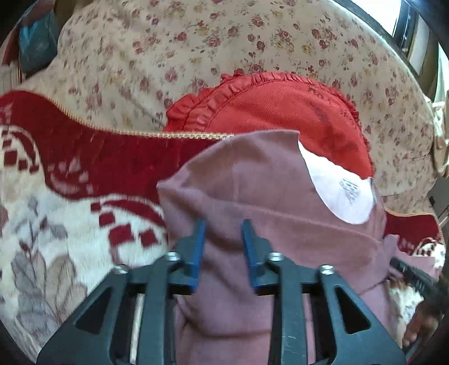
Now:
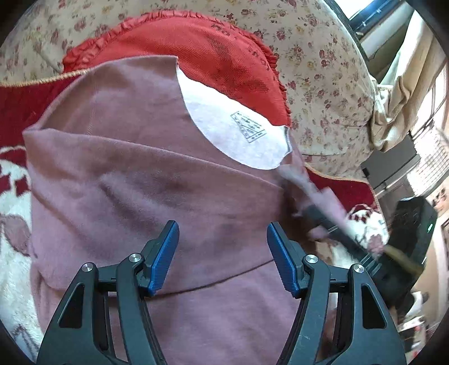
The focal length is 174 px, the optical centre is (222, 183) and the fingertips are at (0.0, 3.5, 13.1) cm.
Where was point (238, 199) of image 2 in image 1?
[342, 251]
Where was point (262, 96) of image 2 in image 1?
[354, 155]
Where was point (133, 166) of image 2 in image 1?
[276, 230]
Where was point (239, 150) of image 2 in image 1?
[344, 211]
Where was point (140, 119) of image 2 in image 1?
[278, 191]
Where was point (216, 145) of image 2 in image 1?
[331, 210]
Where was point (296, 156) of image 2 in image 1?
[378, 203]
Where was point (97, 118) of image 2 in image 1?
[242, 188]
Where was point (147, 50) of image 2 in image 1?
[265, 119]
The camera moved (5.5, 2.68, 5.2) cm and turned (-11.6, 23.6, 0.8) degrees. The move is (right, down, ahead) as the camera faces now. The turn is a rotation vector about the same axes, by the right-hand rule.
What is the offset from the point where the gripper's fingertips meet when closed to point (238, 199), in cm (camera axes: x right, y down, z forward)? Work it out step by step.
Match in image 1: (342, 251)
Lens distortion: too large to triangulate
Depth by eye: about 18.3 cm
Right of the camera = (x - centre x) * depth / focal length = (238 - 222) * 18.3 / 174 = 1.7 cm
Down from the camera = (y - centre y) * depth / focal length = (199 - 183) * 18.3 / 174 = 1.7 cm
From the fingertips = (right, down, depth) - fingertips = (1.7, 1.7, 18.3) - (0.0, 3.5, 13.1) = (1.7, -1.8, 5.2) cm
Between the fingers? no
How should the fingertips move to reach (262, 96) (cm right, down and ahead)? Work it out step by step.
Match in image 1: (354, 155)
Lens distortion: too large to triangulate
Depth by eye: about 21.8 cm
Right of the camera: about 5.6 cm
Down from the camera: about -12.3 cm
From the fingertips = (right, down, depth) - fingertips = (5.6, -12.3, 21.8) - (0.0, 3.5, 13.1) = (5.6, -15.8, 8.7) cm
Between the fingers? no
